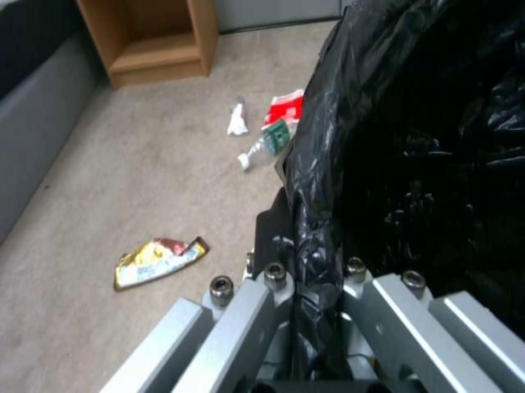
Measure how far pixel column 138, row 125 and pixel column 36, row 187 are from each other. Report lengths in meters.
0.33
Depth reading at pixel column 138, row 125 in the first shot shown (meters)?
0.94
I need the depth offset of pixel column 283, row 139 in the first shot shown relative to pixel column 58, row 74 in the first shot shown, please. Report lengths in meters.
-0.15
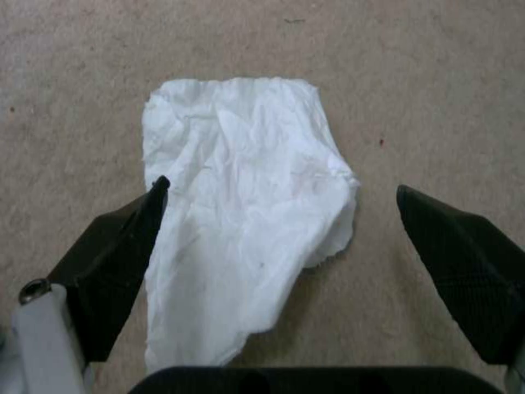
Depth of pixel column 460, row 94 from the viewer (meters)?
0.20
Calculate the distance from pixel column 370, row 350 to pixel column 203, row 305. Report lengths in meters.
0.08
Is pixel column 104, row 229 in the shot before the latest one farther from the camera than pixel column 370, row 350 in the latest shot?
yep
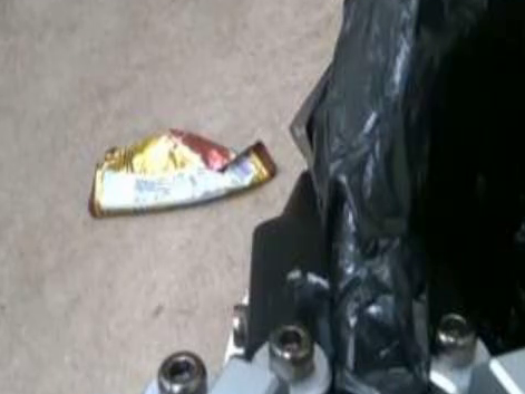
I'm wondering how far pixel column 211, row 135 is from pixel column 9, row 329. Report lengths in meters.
0.27
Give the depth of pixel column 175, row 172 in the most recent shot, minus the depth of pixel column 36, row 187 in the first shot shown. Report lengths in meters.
-0.20
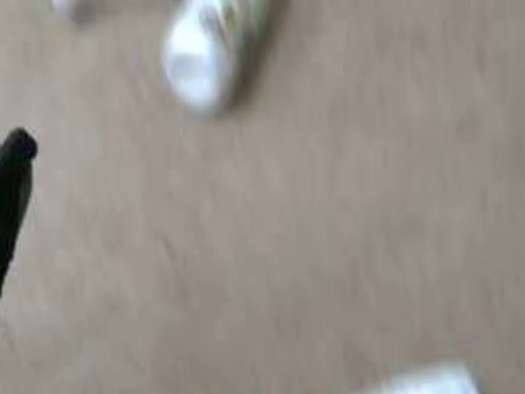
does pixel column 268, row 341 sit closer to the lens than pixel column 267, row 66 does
yep
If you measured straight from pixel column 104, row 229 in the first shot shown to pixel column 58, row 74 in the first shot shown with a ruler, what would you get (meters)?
0.50
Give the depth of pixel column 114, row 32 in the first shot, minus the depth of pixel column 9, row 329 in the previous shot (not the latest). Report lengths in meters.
0.53
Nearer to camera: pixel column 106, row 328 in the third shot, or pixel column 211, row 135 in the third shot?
pixel column 106, row 328 in the third shot
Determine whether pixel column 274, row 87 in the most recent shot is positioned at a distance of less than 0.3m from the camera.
nope
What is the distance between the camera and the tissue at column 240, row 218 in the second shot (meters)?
0.13
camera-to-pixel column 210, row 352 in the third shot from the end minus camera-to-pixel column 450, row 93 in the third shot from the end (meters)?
-0.09
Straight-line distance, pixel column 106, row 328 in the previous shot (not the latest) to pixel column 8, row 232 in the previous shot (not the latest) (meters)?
0.17
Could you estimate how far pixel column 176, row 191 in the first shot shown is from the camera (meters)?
0.73
